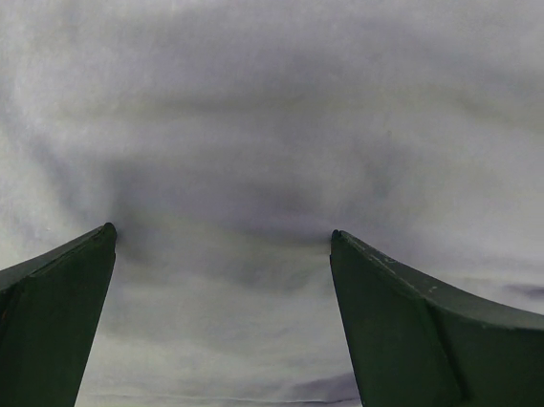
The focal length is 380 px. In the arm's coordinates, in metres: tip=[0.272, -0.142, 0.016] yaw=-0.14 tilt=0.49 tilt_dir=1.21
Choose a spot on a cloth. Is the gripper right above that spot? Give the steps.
Cloth: at (230, 111)
Where the gripper would land: (220, 228)
Offset right in the image ~ 0.003 m
Offset up in the image ~ 0.049 m
Image right, in the arm's axes = (cos(yaw), sin(yaw)) = (cos(-0.14), sin(-0.14)) = (0.990, -0.140)
Image up, in the arm's axes = (-sin(yaw), cos(yaw)) = (0.140, 0.990)
Move = offset right * image right + offset up * image up = 0.003 * (0.990, -0.140) + 0.049 * (0.140, 0.990) = (0.010, 0.048) m
Goal = tip + move = (0.272, -0.142) + (0.010, 0.048) = (0.282, -0.094) m
Length of the move = sqrt(0.010**2 + 0.048**2) = 0.049 m
Lined up (within 0.02 m)? 0.049 >= 0.02, so no
